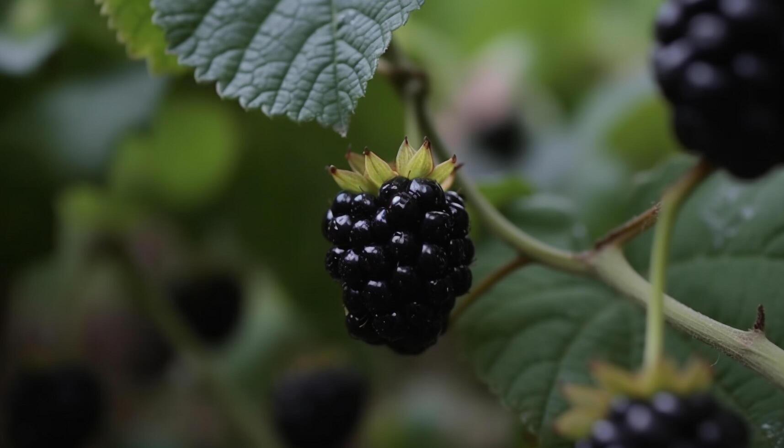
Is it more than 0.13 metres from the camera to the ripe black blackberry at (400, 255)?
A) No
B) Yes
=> B)
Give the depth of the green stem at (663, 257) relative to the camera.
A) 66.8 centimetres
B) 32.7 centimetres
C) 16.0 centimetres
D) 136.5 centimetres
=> C)
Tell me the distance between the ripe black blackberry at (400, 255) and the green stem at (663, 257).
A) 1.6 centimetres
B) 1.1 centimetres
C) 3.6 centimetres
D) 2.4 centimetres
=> C)
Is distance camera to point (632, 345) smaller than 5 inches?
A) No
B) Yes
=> A)
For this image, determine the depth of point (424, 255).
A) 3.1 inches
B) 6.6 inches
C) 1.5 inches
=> B)
